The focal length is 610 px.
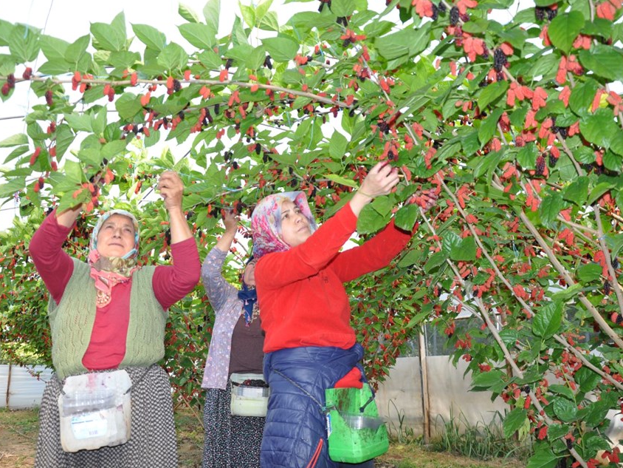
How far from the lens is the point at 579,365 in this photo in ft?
6.85

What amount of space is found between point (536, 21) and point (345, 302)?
4.16 ft

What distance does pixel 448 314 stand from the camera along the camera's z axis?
8.56 ft

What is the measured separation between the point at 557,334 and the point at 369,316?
287 cm

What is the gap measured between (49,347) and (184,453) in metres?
3.41

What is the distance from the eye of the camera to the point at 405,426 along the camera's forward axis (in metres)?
8.63

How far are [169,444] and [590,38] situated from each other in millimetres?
1926

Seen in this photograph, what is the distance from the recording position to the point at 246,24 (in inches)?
74.4

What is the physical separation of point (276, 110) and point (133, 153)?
1992mm

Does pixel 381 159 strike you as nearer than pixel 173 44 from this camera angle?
No

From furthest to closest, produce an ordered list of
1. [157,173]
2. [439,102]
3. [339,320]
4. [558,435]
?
[157,173] → [339,320] → [558,435] → [439,102]

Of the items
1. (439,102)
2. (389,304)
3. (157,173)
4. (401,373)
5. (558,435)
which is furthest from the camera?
(401,373)

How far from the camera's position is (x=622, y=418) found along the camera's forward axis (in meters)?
2.06

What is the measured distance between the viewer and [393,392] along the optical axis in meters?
8.99

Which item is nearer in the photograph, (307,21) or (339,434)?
(307,21)

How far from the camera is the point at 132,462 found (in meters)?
2.19

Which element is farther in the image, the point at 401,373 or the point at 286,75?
the point at 401,373

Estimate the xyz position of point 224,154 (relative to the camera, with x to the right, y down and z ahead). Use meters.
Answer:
(-0.34, -0.31, 2.41)

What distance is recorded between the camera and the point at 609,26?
1122 millimetres

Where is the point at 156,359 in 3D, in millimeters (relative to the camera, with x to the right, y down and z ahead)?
(-601, 487, 2357)

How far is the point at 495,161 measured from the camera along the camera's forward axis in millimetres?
1423

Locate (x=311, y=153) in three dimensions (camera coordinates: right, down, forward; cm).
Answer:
(0, -29, 221)

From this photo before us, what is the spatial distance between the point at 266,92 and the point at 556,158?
0.83 metres
